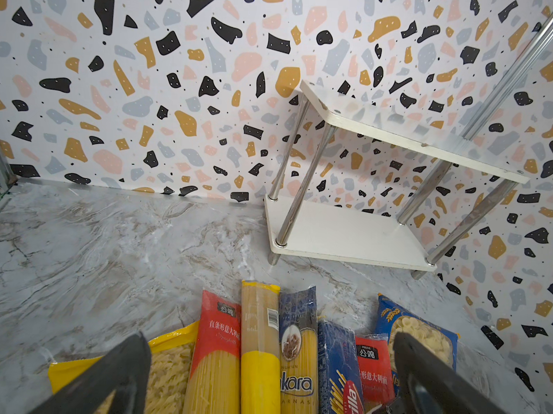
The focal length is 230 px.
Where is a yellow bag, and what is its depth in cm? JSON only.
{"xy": [172, 345], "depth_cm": 35.1}
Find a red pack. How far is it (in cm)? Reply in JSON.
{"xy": [218, 334], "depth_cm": 36.5}
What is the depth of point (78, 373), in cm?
29.4
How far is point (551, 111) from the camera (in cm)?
60.1
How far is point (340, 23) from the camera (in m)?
0.496
